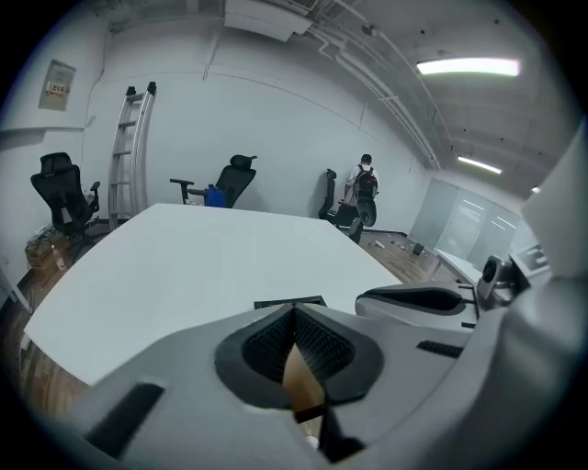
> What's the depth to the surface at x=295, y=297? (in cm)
23 cm
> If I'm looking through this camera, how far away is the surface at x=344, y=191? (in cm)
263 cm
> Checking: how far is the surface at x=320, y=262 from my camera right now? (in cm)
35 cm
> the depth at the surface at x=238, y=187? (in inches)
49 in
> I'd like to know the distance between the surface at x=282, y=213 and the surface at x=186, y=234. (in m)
2.08 m
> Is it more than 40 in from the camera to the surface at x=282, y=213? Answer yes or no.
Yes
